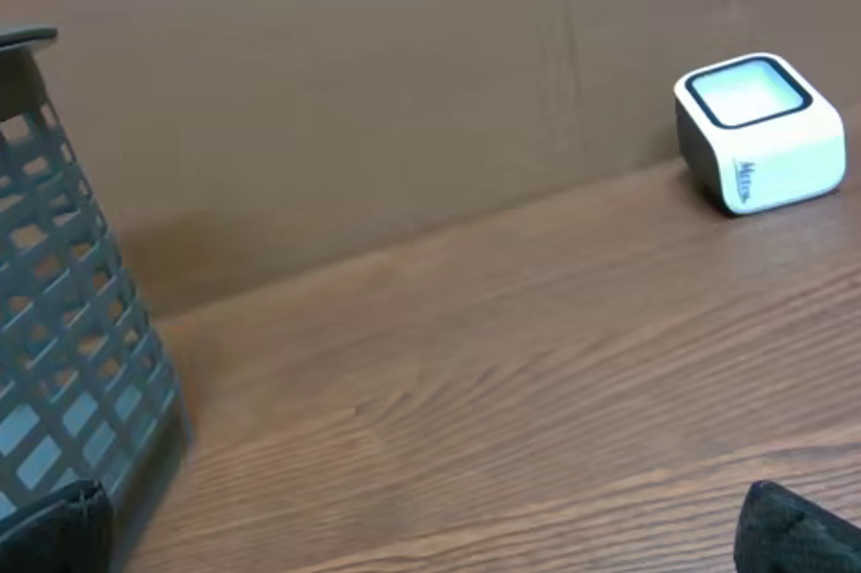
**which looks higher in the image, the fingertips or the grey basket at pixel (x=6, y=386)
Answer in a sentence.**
The grey basket at pixel (x=6, y=386) is higher in the image.

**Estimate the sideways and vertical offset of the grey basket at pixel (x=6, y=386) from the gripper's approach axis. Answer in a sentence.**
Move the gripper 19.2 centimetres to the left and 8.3 centimetres down.

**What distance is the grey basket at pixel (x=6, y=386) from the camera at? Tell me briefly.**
That's 27.4 centimetres.

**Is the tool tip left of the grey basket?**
No

